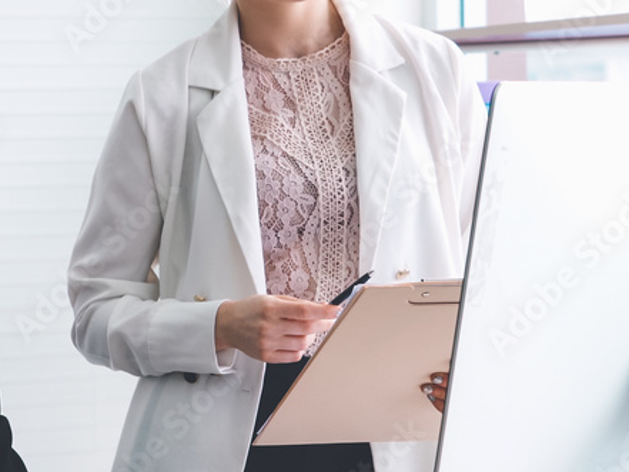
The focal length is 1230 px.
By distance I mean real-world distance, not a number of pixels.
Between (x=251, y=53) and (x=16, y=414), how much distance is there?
192 centimetres

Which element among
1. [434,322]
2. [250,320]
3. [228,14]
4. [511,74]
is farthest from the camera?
[511,74]

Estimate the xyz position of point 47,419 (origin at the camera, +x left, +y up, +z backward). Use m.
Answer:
(0.75, -0.52, -3.42)

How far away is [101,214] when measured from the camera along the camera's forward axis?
174 cm

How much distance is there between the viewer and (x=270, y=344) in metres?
1.52

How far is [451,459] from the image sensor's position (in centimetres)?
93

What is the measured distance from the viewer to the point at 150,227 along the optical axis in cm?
175

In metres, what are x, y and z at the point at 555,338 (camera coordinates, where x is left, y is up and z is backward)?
(-0.19, -0.08, -0.98)

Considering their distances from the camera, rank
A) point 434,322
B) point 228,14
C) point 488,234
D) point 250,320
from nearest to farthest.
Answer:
point 488,234 → point 434,322 → point 250,320 → point 228,14

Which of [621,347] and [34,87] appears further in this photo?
[34,87]

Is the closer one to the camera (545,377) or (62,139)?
(545,377)

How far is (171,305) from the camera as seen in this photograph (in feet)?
5.47

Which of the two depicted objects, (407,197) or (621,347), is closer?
(621,347)

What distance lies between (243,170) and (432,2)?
182cm

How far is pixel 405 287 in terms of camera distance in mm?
1131

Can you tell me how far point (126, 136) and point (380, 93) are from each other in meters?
0.37

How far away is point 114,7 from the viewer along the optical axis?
3445 mm

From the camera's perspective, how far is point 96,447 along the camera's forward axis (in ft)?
11.4

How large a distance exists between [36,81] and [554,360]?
262cm

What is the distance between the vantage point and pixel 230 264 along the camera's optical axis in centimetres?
170

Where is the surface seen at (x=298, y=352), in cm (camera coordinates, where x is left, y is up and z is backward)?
(2, -15, -155)

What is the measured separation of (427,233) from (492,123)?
0.79 m

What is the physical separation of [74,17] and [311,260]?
6.36 ft
